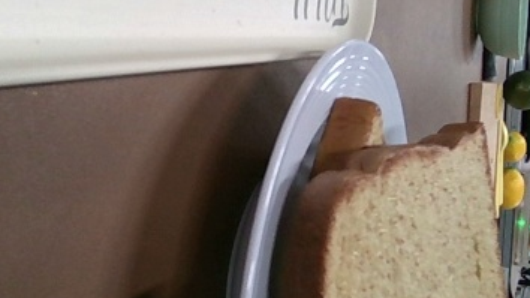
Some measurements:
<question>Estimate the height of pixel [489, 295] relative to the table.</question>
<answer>~8.7 cm</answer>
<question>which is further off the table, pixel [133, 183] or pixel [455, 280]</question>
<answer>pixel [455, 280]</answer>
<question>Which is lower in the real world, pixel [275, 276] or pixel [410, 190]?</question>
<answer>pixel [275, 276]</answer>
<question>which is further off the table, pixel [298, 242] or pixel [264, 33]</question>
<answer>pixel [298, 242]</answer>
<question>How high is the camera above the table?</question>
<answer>~10.9 cm</answer>
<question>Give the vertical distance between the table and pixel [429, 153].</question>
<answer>~6.6 cm</answer>
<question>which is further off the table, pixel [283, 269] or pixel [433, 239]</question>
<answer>pixel [433, 239]</answer>
